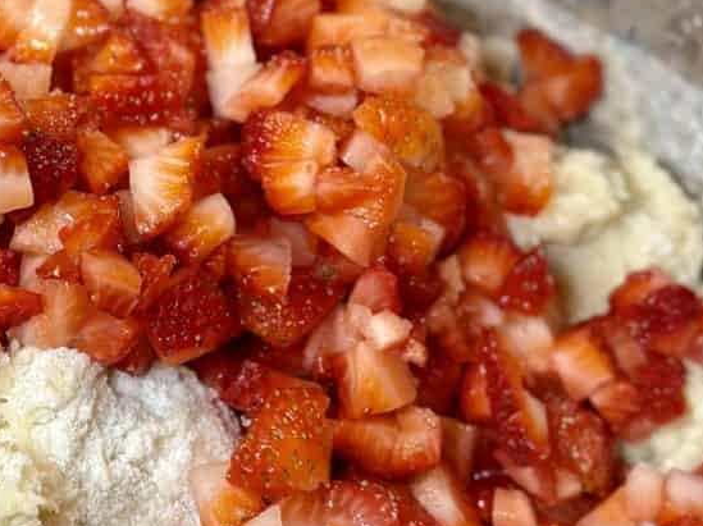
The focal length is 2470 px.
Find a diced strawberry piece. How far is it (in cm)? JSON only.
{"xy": [284, 446], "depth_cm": 49.3}
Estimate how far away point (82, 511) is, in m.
0.49
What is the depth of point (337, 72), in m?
0.53
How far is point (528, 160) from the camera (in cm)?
55.5
